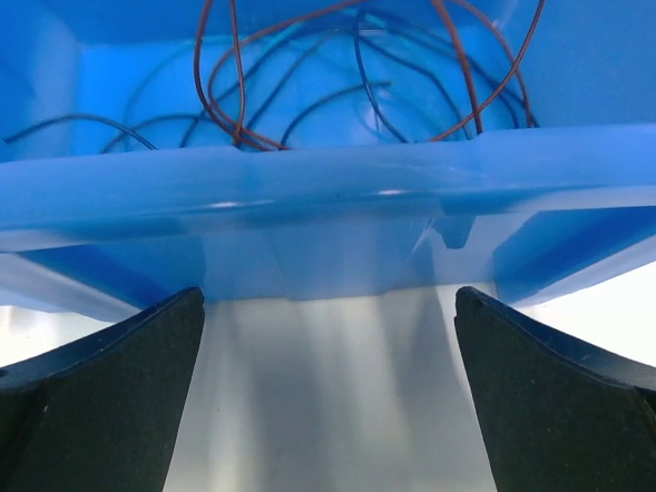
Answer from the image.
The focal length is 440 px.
Input: At what distance from the camera does the spot at x=120, y=184 appear? Reply in plain English.
Output: Estimated at 7.1 cm.
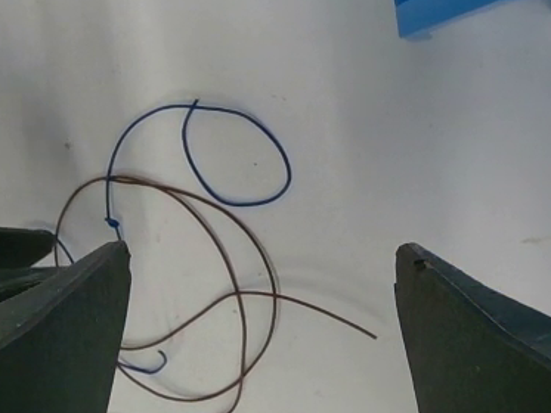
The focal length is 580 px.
Input: At what distance from the camera does the spot at x=309, y=67 appear? Reply in plain English.
Output: Estimated at 29.1 cm.
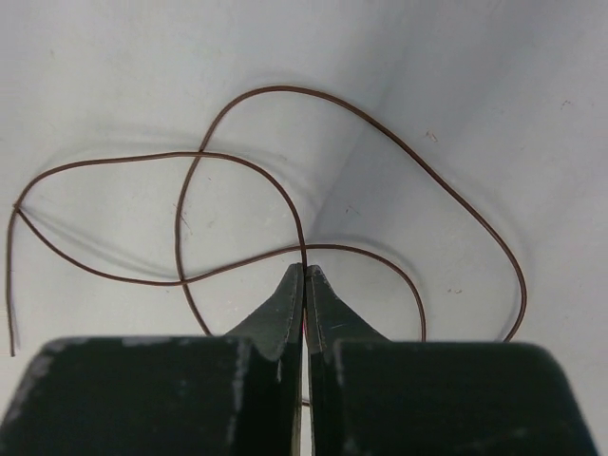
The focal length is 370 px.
Input: At what distance from the camera does the spot at x=466, y=289 appear? Reply in plain English.
Output: Estimated at 15.5 cm.
